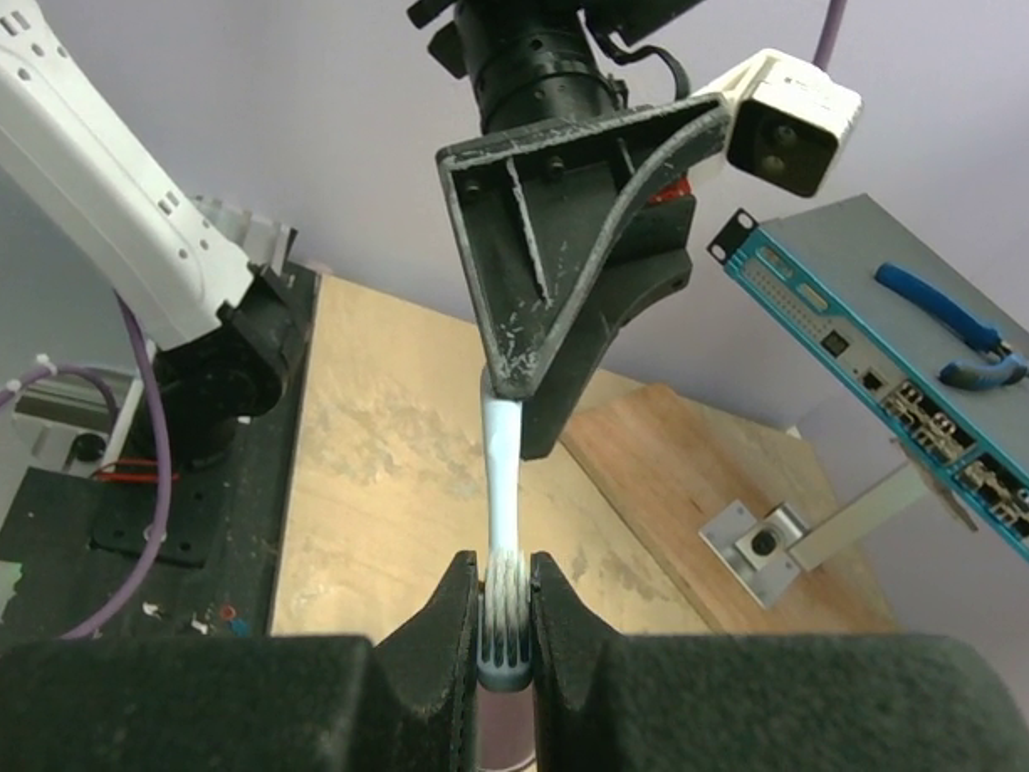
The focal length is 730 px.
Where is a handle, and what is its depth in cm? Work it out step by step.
Pixel: (917, 292)
Edge pixels: (879, 267), (998, 348)
Span in pixels = √((998 − 879)² + (348 − 267)²) = 144 px
Physical span ≈ 11.2 cm
Distance from the camera = focal length × physical span ÷ span in pixels = 730 × 11.2 ÷ 144 = 56.8 cm
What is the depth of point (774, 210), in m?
0.79
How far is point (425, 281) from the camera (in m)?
0.81
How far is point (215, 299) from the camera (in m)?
0.42
